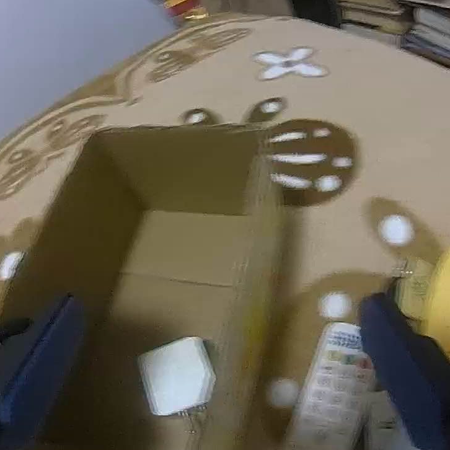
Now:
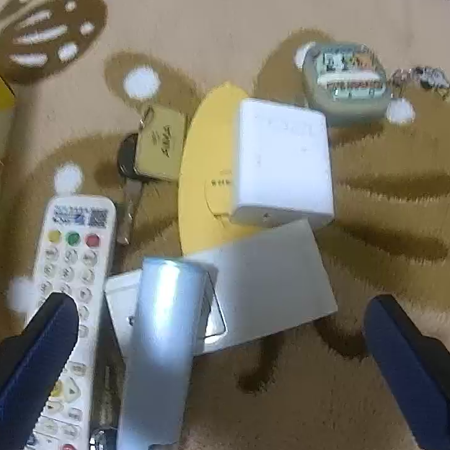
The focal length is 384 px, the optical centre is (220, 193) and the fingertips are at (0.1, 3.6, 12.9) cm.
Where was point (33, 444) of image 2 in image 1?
out of view
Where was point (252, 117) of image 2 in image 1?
out of view
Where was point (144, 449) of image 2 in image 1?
out of view
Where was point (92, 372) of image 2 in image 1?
out of view
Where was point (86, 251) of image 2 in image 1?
[358, 371]
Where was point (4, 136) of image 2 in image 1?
[276, 253]
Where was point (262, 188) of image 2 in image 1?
out of view
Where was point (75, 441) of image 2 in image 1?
out of view
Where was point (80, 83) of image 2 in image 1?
[342, 218]
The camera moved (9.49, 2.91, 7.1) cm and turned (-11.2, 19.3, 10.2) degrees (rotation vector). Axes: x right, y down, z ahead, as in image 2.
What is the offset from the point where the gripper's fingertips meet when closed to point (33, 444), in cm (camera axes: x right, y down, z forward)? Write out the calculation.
Same point in image 1: out of view, so can't triangulate
Estimated depth ~ 14.9 cm
Right of the camera ~ -9.7 cm
Down from the camera ~ 13.0 cm
Offset = (right, down, depth) - fingertips = (-9.7, 13.0, 14.9) - (0.1, 3.6, 12.9) = (-9.8, 9.4, 2.0) cm
Between the fingers? no
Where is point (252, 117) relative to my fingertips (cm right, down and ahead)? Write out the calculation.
Same point in image 1: out of view, so can't triangulate
Estimated depth ~ 19.8 cm
Right of the camera = (x - centre x) * depth / focal length = (252 - 220) * 19.8 / 384 = 1.7 cm
Down from the camera = (y - centre y) * depth / focal length = (117 - 193) * 19.8 / 384 = -3.9 cm
Offset = (right, down, depth) - fingertips = (1.7, -3.9, 19.8) - (0.1, 3.6, 12.9) = (1.6, -7.5, 6.9) cm
Between the fingers? no
